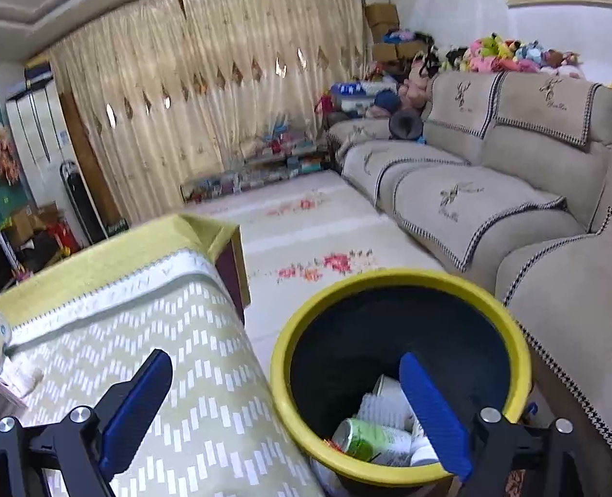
What depth would a depth sensor at the camera report for the point at (x=470, y=158)? (in millimetres) Just the number. 1481
What depth would a depth sensor at the camera report for the point at (x=401, y=309)? (in millimetres) Just the number. 338
What depth would a depth sensor at the camera report for the point at (x=407, y=307)? (in millimetres) Just the number. 336
What depth would a depth sensor at the camera report for the point at (x=188, y=355)? (in millimetres) Just the number. 210
